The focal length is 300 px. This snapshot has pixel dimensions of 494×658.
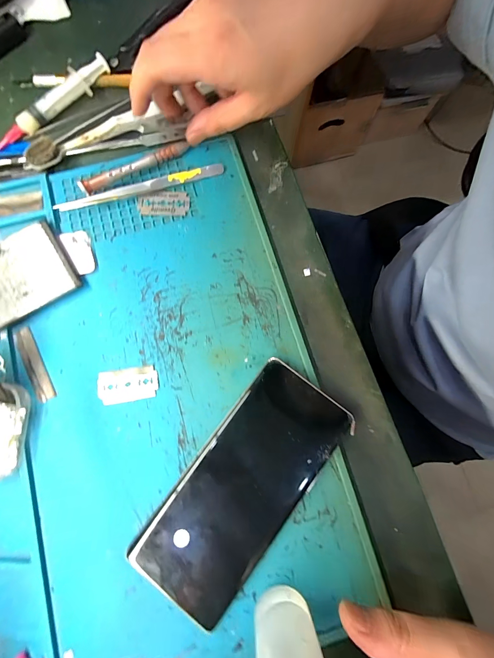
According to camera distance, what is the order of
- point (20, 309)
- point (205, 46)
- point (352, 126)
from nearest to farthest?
point (205, 46)
point (20, 309)
point (352, 126)

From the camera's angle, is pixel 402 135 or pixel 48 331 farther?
pixel 402 135

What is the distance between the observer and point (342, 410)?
8.09 inches

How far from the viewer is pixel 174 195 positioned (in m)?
0.246

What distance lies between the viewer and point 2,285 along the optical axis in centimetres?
21.8

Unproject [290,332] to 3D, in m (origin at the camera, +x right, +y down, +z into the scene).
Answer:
(0.034, 0.003, 0.226)

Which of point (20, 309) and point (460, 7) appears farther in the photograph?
point (460, 7)

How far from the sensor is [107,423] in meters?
0.210

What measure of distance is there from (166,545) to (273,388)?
12.1 centimetres

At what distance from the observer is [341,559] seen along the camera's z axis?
0.195 m

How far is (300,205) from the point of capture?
0.822 ft

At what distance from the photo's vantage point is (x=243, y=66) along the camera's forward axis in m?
0.188

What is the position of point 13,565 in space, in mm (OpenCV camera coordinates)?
(-148, 150, 188)

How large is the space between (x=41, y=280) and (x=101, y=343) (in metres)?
0.064

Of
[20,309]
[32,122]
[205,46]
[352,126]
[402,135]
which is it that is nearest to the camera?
[205,46]

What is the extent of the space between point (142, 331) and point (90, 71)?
23.1cm

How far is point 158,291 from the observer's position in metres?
0.230

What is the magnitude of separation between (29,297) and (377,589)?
31.3cm

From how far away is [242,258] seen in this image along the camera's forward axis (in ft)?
0.777

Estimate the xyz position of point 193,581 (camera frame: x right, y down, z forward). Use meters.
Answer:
(-0.033, 0.159, 0.185)

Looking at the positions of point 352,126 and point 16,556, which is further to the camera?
point 352,126

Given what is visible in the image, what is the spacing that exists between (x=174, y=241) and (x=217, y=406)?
0.135 metres

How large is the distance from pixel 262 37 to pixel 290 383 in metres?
0.221
